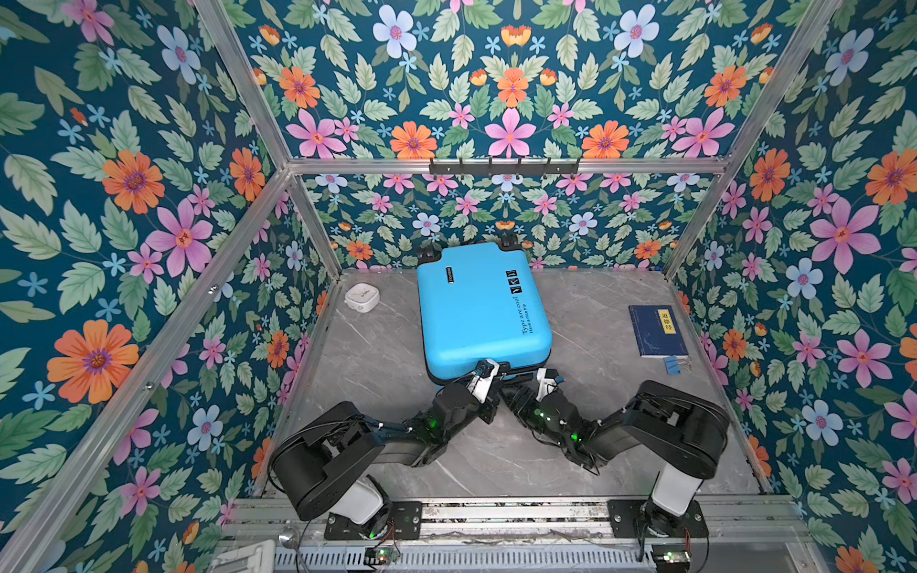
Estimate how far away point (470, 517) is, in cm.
76.1
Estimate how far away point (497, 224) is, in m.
1.117
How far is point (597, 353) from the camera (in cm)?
102.0
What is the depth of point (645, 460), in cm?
83.3
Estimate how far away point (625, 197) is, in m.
1.038
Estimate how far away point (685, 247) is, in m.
1.155
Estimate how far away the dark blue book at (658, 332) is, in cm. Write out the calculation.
Edge pixels: (636, 337), (679, 326)
Real size ≈ 13.7 cm
Size in pixels = √((679 − 636)² + (337 − 326)²) = 44 px
Focal length ≈ 350 px
Distance = focal length × real size ÷ size in pixels = 350 × 13.7 ÷ 44 = 109.0 cm
